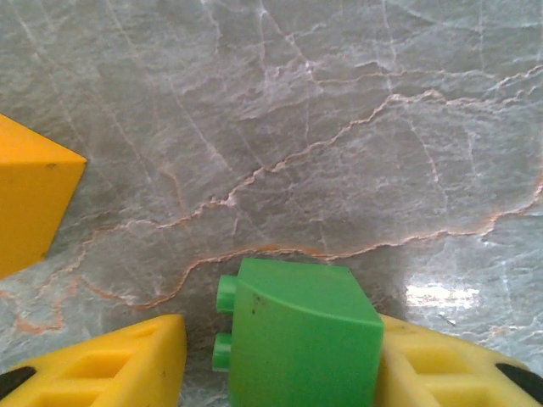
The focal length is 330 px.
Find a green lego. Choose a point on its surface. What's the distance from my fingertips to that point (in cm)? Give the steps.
Where the fingertips would meet: at (271, 327), depth ≈ 9.4 cm
Green lego: at (302, 348), depth ≈ 6.4 cm
Forward = object depth - fingertip depth = 6.4 - 9.4 = -3.0 cm
Right of the fingertips ≈ 0.6 cm
Down from the fingertips ≈ -0.7 cm
Distance = √(forward² + right² + down²) = √((-3.0)² + 0.6² + (-0.7)²) = 3.1 cm
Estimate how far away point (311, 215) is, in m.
0.088
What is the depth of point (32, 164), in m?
0.069
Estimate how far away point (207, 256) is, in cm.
9.0
